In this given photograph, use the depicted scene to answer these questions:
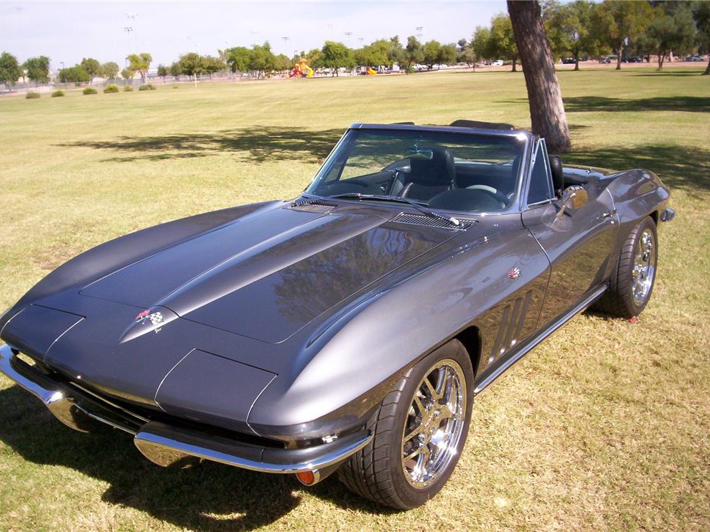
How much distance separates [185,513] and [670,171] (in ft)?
33.9

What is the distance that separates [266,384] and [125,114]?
102ft

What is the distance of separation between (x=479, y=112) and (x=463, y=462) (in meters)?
22.3

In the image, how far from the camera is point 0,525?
2.66 metres

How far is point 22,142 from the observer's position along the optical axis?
747 inches

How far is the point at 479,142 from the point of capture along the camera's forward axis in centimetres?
386

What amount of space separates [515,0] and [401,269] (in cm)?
1163

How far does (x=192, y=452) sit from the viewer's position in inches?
86.2

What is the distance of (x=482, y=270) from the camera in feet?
9.88

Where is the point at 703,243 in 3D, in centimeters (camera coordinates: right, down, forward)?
(363, -24, 661)

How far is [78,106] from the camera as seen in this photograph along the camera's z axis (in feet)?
125

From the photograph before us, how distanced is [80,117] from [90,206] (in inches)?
874

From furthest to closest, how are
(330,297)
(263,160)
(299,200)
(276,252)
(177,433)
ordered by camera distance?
(263,160) > (299,200) > (276,252) > (330,297) > (177,433)

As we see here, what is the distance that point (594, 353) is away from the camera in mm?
4208

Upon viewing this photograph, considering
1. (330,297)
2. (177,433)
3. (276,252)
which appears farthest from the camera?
(276,252)

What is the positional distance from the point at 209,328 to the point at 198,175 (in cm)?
979

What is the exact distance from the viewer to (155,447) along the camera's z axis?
2.26 m

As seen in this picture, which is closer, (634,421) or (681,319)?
(634,421)

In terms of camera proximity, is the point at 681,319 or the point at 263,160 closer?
the point at 681,319

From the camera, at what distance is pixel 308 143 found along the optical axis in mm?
16765

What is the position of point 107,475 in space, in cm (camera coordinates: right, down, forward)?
(-116, 98, 297)

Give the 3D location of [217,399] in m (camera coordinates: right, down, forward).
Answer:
(-0.47, 0.46, 2.18)

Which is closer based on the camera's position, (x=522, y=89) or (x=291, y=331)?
(x=291, y=331)
